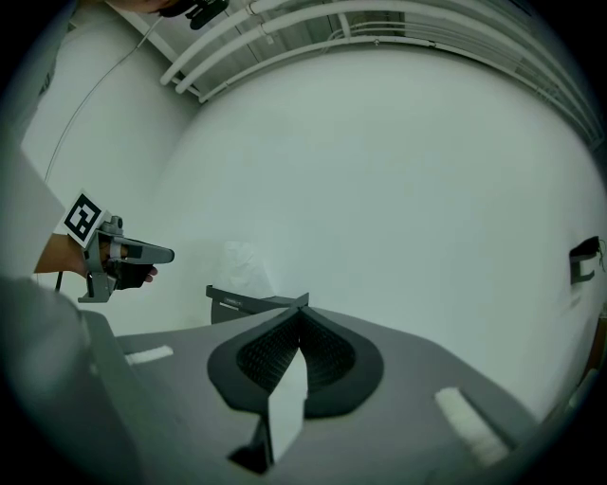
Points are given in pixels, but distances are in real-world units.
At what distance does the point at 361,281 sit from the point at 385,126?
424 millimetres

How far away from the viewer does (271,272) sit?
333 millimetres

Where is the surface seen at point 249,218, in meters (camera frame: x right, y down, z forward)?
(-0.142, -0.058, 0.371)

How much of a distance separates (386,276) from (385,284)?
0.018 meters

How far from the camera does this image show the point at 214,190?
429 mm

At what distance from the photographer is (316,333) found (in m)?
0.081

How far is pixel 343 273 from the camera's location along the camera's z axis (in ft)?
0.971

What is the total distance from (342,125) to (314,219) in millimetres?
295

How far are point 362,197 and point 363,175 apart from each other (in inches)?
2.19

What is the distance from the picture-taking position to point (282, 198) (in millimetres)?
353

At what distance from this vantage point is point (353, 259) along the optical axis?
295mm

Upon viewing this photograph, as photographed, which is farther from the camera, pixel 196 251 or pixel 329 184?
pixel 196 251

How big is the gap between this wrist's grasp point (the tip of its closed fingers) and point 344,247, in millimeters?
222

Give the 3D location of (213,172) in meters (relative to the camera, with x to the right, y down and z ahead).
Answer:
(-0.325, -0.246, 0.448)

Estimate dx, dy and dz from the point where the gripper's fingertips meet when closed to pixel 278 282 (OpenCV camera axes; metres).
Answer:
(-0.051, 0.049, 0.220)

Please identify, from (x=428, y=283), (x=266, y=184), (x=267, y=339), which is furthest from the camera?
(x=266, y=184)

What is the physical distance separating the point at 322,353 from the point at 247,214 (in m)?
0.371

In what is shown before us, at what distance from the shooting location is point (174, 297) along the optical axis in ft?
1.357

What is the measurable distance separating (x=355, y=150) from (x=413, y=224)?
227 mm

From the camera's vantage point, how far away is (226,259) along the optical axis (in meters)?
0.273

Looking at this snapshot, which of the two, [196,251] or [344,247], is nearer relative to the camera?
[344,247]

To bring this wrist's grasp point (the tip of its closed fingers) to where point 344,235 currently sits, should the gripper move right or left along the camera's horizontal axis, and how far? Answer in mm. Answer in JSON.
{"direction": "right", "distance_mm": 99}

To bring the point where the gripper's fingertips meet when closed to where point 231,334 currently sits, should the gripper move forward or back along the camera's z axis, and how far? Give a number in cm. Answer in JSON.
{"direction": "back", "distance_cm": 4.4}

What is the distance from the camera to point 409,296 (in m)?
0.254

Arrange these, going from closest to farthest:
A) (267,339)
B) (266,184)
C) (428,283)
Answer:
1. (267,339)
2. (428,283)
3. (266,184)

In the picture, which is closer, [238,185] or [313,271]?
[313,271]

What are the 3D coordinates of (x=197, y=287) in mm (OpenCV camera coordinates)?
(-334, 152, 384)
